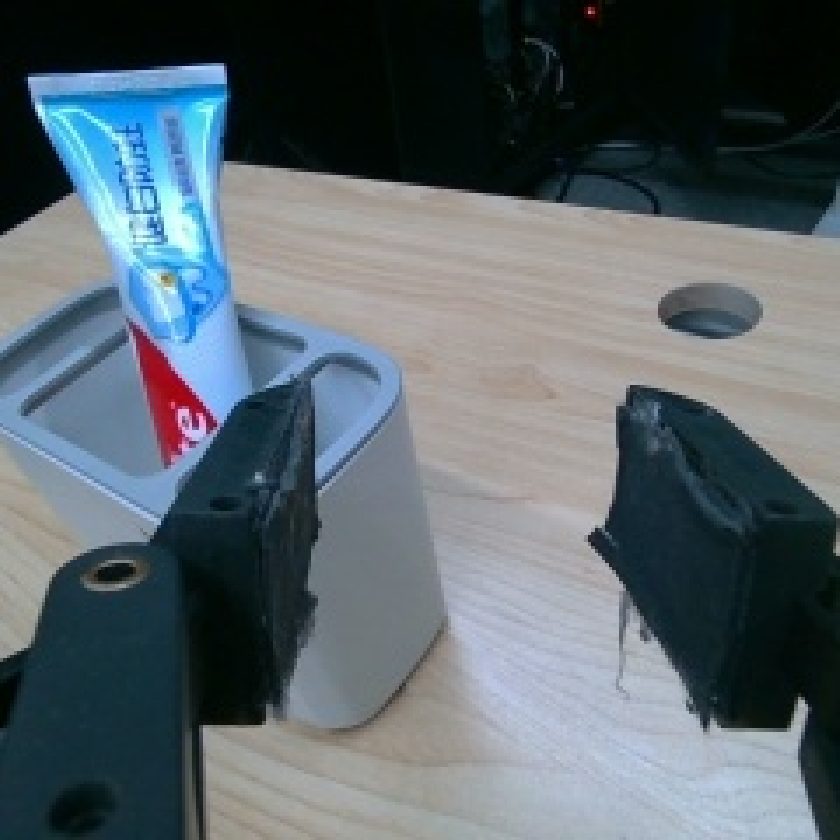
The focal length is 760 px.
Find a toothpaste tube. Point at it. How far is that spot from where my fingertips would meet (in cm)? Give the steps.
Where the fingertips would meet: pixel (465, 464), depth: about 11.2 cm
Toothpaste tube: pixel (155, 246), depth: about 22.8 cm
Ahead = object depth - fingertip depth = 22.8 - 11.2 = 11.6 cm
Right of the fingertips: about -8.3 cm
Down from the fingertips: about -5.8 cm
Straight-line distance = sqrt(ahead^2 + right^2 + down^2) = sqrt(11.6^2 + (-8.3)^2 + (-5.8)^2) = 15.4 cm
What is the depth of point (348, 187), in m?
0.568
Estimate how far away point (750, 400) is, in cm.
33.6
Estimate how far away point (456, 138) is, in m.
1.546
